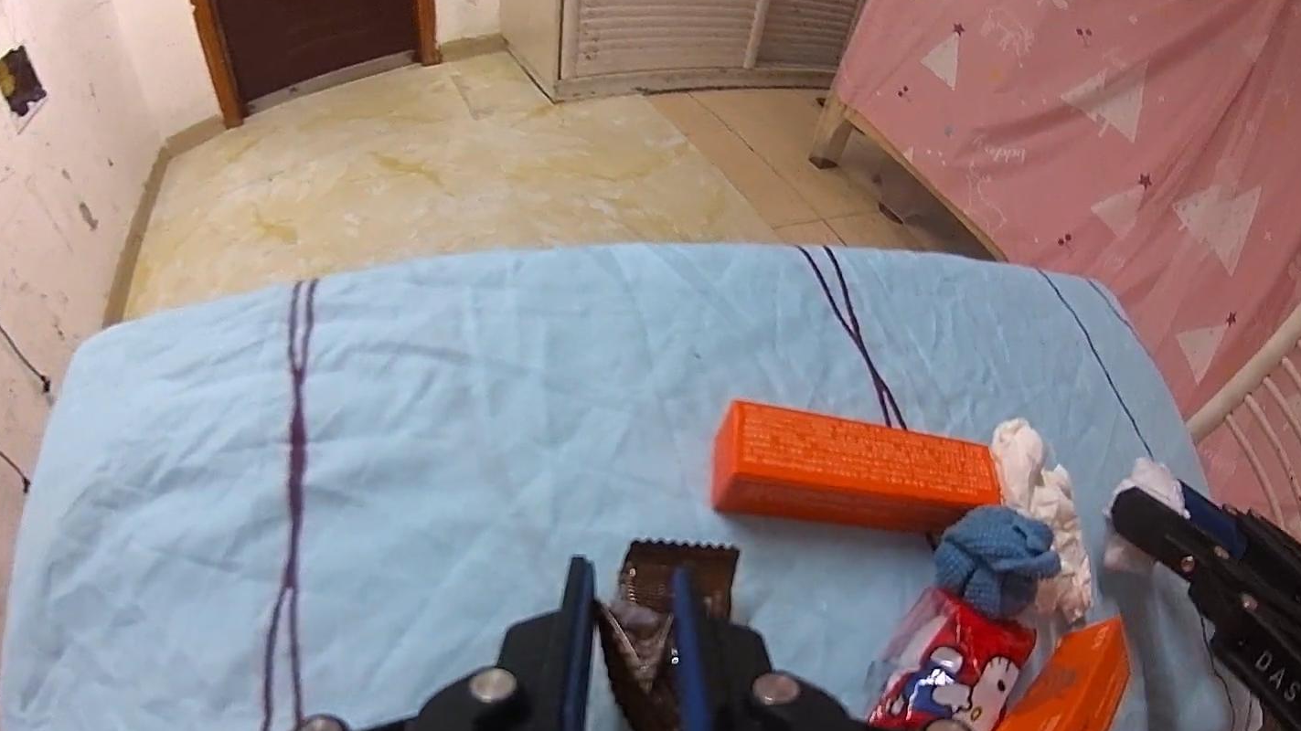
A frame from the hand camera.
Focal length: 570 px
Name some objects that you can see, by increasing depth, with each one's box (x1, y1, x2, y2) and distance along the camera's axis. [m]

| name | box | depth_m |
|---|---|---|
| blue crumpled cloth | [933, 505, 1061, 620] | 0.124 |
| white crumpled tissue | [990, 418, 1093, 623] | 0.144 |
| orange box | [711, 400, 1001, 532] | 0.145 |

